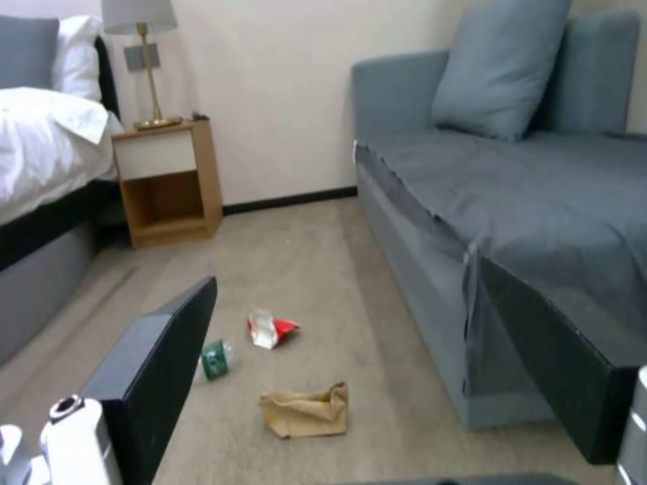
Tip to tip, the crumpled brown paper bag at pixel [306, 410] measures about 17.7 centimetres.
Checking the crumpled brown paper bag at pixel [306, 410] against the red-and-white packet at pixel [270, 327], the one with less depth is the crumpled brown paper bag.
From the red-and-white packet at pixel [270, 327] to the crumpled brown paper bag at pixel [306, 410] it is 28.8 centimetres.
